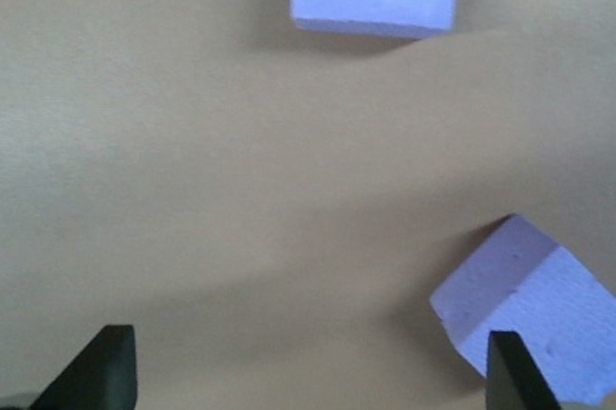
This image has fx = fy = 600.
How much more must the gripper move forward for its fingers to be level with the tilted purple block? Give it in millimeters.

64 millimeters

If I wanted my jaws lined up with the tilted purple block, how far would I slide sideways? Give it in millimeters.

right: 86 millimeters

